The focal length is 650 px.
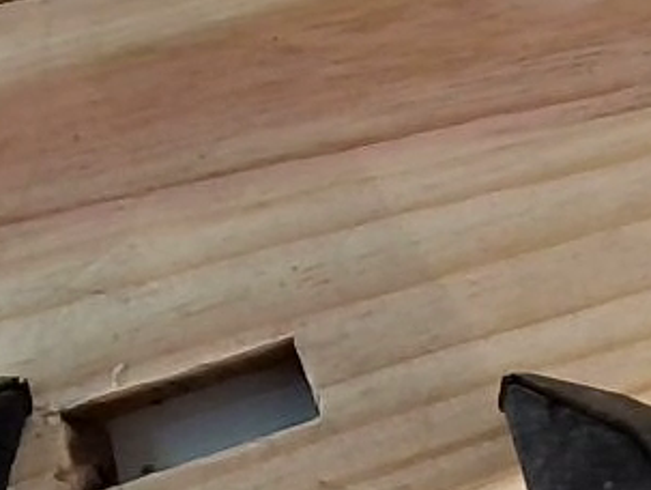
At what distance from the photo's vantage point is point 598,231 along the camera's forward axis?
0.408 ft

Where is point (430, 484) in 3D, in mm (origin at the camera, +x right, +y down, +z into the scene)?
(17, 37, 100)

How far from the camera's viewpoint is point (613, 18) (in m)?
0.15

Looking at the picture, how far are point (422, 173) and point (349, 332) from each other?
0.03 metres

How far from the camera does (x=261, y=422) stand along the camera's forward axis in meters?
0.11

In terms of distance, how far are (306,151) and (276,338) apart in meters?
0.04

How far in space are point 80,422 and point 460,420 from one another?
6.1 centimetres

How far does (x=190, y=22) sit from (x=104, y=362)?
71 mm

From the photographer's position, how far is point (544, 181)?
0.13 meters

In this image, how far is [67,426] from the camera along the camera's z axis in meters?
0.09

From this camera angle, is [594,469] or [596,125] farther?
[596,125]

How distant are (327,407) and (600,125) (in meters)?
0.08

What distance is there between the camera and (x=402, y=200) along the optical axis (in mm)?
121

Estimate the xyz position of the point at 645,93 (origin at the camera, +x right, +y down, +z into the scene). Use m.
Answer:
(0.061, -0.028, 0.142)

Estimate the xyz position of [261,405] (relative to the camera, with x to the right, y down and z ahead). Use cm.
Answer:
(-1.1, 2.7, 10.9)

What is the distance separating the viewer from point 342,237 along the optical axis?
0.379 ft

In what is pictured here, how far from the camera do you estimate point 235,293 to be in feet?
0.35

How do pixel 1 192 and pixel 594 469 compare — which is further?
pixel 1 192

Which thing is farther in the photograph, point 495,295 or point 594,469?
point 495,295

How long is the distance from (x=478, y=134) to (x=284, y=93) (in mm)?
37

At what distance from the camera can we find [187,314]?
104mm
